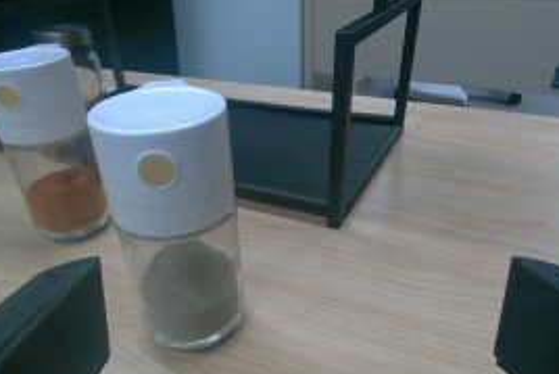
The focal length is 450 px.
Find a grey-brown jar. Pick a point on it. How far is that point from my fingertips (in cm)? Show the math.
Where the fingertips would meet: pixel (297, 281), depth ≈ 11.2 cm
Grey-brown jar: pixel (176, 220), depth ≈ 20.6 cm
Ahead = object depth − fingertip depth = 20.6 − 11.2 = 9.4 cm
Right of the fingertips ≈ -4.7 cm
Down from the fingertips ≈ -2.1 cm
Straight-line distance = √(ahead² + right² + down²) = √(9.4² + (-4.7)² + (-2.1)²) = 10.7 cm
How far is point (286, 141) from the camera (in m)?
0.486
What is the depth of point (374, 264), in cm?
32.2
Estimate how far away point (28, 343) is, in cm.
6.8
